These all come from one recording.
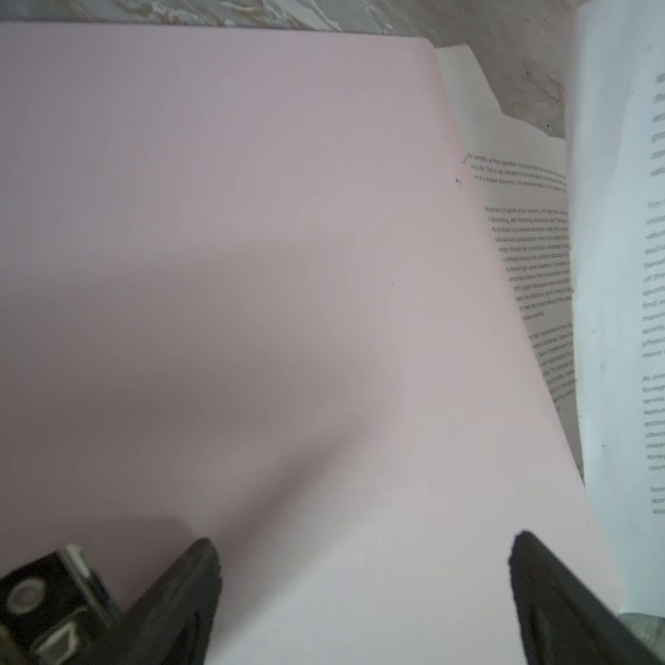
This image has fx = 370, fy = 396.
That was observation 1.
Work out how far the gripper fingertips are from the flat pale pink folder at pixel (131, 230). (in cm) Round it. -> 10 cm.
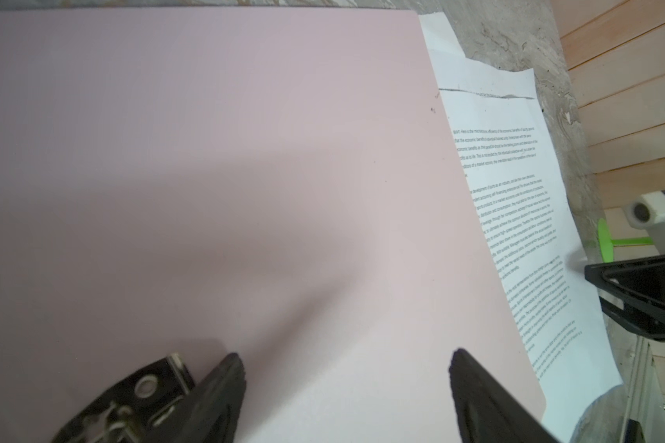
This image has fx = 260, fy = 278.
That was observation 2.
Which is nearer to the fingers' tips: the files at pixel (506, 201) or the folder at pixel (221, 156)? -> The folder.
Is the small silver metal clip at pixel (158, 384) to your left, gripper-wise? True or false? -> True.
